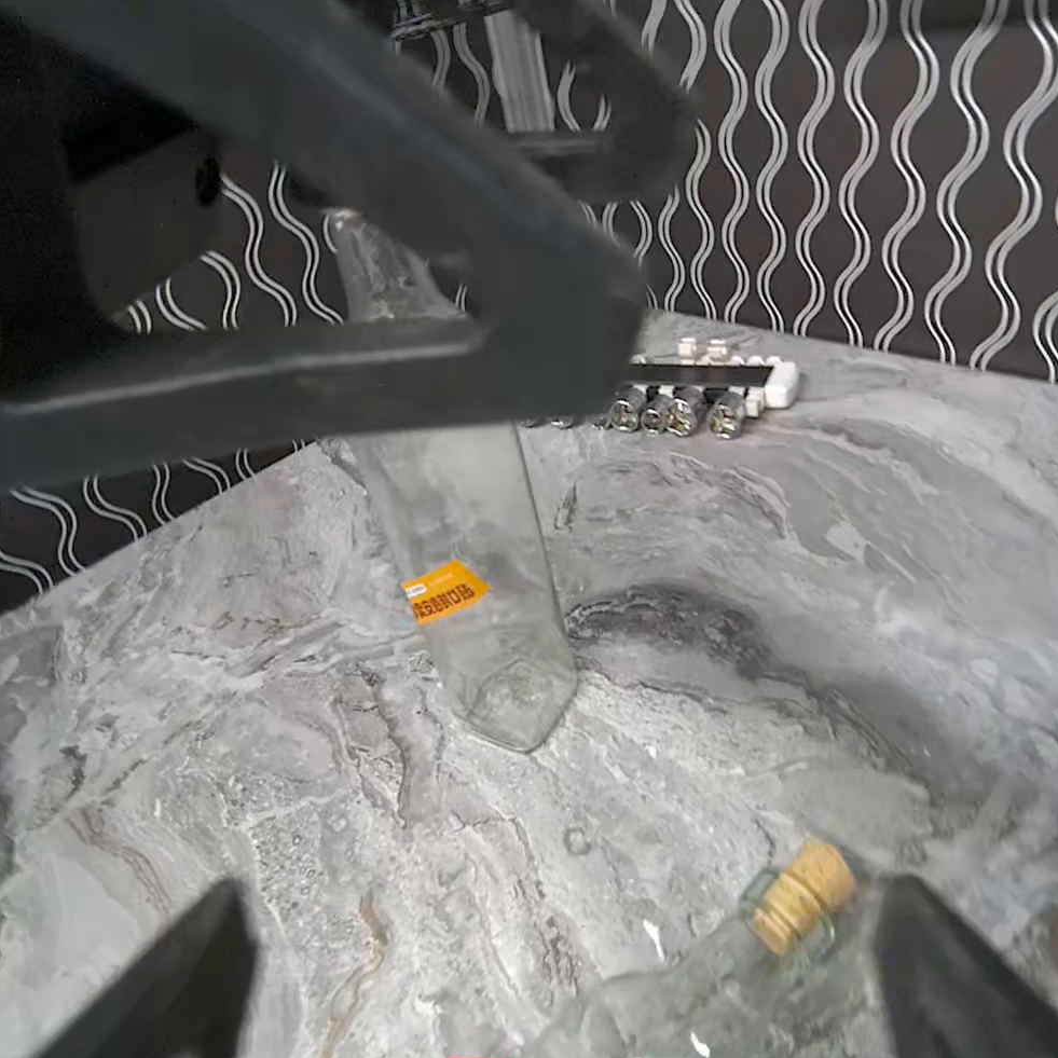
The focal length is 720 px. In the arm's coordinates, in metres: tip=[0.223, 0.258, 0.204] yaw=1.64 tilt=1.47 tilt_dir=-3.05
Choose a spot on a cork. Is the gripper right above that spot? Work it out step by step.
Cork: pixel (808, 895)
Where the gripper would land: below the image
Offset right in the image: about 0.053 m
Offset up in the image: about 0.093 m
Image right, in the arm's axes = (cos(yaw), sin(yaw)) = (cos(1.64), sin(1.64)) = (-0.069, 0.998)
Image up, in the arm's axes = (-sin(yaw), cos(yaw)) = (-0.998, -0.069)
Move = offset right * image right + offset up * image up = 0.053 * (-0.069, 0.998) + 0.093 * (-0.998, -0.069) = (-0.096, 0.046) m
New position = tip + move = (0.223, 0.258) + (-0.096, 0.046) = (0.127, 0.304) m
Distance to move = sqrt((-0.096)^2 + 0.046^2) = 0.106 m
Lined up (within 0.02 m)? 0.106 >= 0.02, so no
